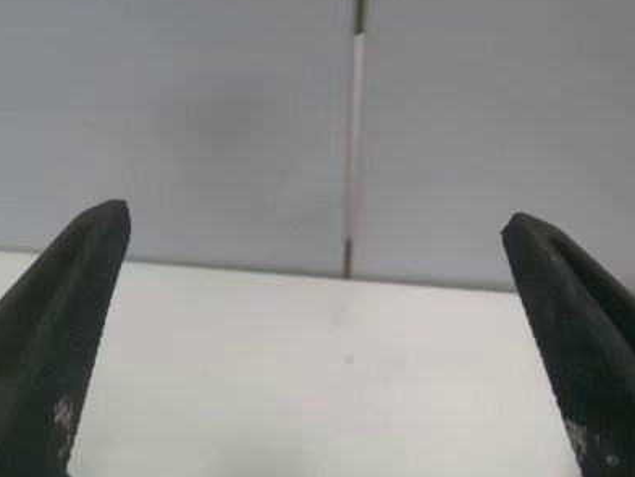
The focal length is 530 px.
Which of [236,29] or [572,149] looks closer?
[236,29]

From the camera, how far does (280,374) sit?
29.6cm

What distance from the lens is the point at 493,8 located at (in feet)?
0.685

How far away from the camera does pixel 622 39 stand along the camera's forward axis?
0.214 metres

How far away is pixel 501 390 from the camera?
29.0cm

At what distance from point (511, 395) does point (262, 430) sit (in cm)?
13.4

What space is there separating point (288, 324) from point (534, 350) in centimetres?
14.0

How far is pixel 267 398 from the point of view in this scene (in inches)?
11.26

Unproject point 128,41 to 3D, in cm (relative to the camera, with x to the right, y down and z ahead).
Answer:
(-8.5, -8.9, 23.0)

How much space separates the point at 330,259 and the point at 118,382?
146 mm

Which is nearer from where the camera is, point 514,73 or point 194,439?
point 514,73

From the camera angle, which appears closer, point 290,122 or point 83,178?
point 290,122

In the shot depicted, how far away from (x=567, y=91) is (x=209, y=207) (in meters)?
0.191

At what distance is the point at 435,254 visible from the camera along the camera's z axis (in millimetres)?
320

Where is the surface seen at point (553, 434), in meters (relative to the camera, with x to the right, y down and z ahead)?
(0.119, 0.099, 0.274)

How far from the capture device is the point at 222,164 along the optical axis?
0.922 feet

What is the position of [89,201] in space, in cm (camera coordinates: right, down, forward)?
(-14.0, -2.3, 31.2)

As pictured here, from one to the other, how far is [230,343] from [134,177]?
0.112 metres

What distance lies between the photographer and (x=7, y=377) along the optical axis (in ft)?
0.235

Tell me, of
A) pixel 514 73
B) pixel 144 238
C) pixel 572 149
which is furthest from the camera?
pixel 144 238

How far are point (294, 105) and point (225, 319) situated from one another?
0.140 metres

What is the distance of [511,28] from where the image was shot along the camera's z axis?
0.214 m

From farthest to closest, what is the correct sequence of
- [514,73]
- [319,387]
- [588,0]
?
1. [319,387]
2. [514,73]
3. [588,0]
